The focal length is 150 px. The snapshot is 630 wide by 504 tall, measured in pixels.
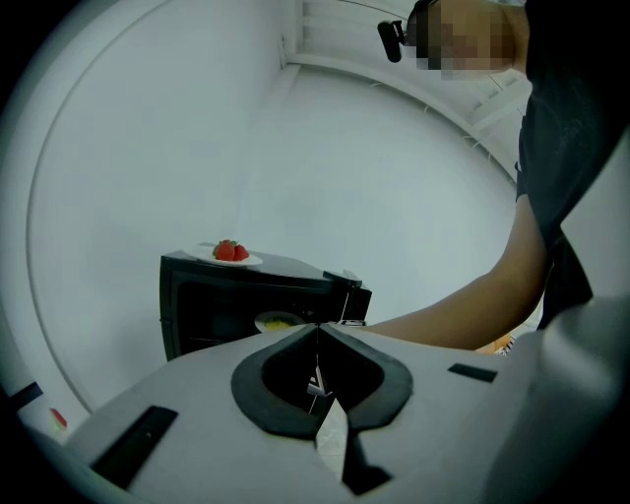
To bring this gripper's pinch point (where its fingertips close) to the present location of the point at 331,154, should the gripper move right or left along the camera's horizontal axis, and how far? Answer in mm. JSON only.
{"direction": "right", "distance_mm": 103}

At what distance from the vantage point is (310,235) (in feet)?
3.28

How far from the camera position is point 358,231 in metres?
1.03

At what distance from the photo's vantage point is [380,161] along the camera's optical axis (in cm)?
101.4

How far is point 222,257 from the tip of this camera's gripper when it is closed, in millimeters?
209

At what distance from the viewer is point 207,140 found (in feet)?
1.75

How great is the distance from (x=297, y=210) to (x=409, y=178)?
37.63 inches

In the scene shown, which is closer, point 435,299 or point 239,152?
point 239,152

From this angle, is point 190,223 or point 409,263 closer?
point 190,223

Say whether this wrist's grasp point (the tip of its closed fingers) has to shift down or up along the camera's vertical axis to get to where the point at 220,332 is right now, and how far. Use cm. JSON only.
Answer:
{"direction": "down", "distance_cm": 13.2}

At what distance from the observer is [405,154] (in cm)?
103.0

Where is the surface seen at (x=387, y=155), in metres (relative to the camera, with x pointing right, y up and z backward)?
(0.577, 0.781, -1.015)

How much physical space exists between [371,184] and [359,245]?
47.0 cm

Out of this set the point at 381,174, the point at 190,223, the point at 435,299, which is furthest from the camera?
the point at 435,299

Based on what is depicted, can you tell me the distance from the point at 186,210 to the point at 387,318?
1516mm

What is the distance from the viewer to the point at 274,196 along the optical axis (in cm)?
95.6

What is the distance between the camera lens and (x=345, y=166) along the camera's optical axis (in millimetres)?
990

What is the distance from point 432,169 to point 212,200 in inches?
69.00

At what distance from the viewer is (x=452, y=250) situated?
3.740 ft

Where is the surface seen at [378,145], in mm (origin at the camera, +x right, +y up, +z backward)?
(505, 859, -1003)

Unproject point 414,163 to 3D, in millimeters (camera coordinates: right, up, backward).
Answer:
(860, 761, -1045)

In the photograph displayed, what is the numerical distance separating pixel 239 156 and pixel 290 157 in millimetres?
351

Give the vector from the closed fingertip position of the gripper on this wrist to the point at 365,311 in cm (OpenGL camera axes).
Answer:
(10.6, -8.6, -20.9)

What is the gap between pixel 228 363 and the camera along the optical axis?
2.11 inches

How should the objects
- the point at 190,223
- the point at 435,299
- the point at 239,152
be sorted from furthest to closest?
the point at 435,299
the point at 239,152
the point at 190,223

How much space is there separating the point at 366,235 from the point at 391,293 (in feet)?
1.69
